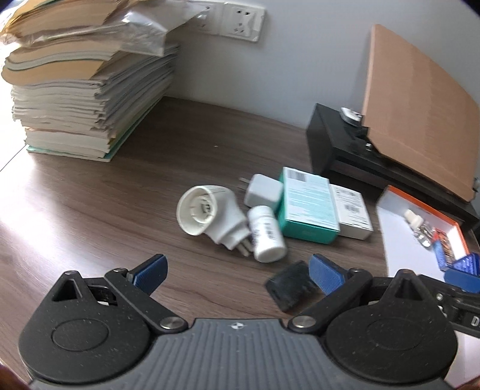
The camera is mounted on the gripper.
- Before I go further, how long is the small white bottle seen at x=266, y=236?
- 6.2 cm.
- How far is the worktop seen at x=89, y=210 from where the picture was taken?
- 22.5 cm.
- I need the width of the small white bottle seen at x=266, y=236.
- 3.0 cm.
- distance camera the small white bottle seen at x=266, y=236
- 21.8 cm.
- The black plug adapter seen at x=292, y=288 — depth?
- 19.5 cm.
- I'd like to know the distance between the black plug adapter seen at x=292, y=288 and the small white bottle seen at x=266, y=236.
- 5.6 cm.
